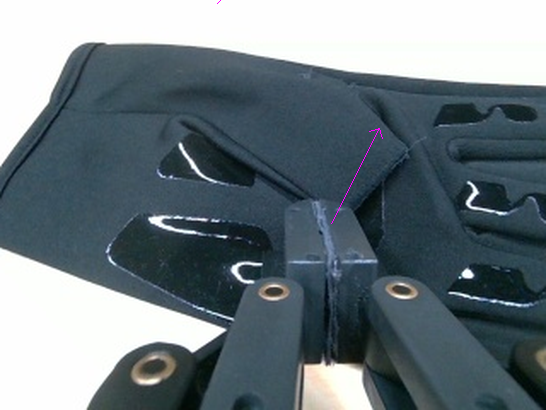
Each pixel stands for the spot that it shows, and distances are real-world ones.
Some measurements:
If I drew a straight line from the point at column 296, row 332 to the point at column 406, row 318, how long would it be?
Around 1.9 cm
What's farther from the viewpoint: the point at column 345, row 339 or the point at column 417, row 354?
The point at column 345, row 339
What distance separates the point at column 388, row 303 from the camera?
Around 6.7 cm
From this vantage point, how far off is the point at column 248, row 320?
Around 6.3 cm
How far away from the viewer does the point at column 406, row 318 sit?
Around 6.3 cm
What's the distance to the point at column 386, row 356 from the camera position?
Around 6.8 cm
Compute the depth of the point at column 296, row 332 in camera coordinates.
Around 6.0 cm
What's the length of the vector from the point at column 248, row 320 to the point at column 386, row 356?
Around 2.7 cm
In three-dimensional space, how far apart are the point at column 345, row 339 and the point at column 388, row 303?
Around 1.7 cm
